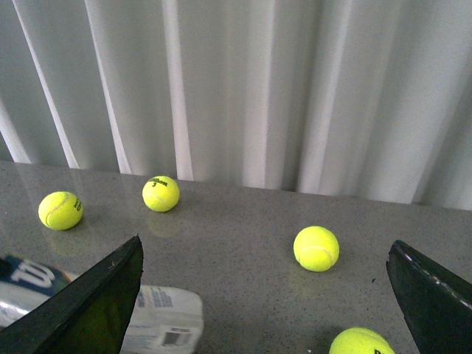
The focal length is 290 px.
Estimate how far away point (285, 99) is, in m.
0.555
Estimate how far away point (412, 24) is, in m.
0.475
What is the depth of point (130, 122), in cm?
62.2
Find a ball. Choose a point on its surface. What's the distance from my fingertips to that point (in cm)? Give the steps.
Where the fingertips would meet: pixel (259, 246), depth ≈ 10.0 cm
Ball: pixel (60, 210), depth ≈ 49.9 cm
Ahead = object depth - fingertip depth = 49.9 - 10.0 = 39.9 cm
Right of the fingertips ≈ -31.0 cm
Down from the fingertips ≈ 2.9 cm
Total distance = √(ahead² + right² + down²) = √(39.9² + (-31.0)² + 2.9²) = 50.6 cm
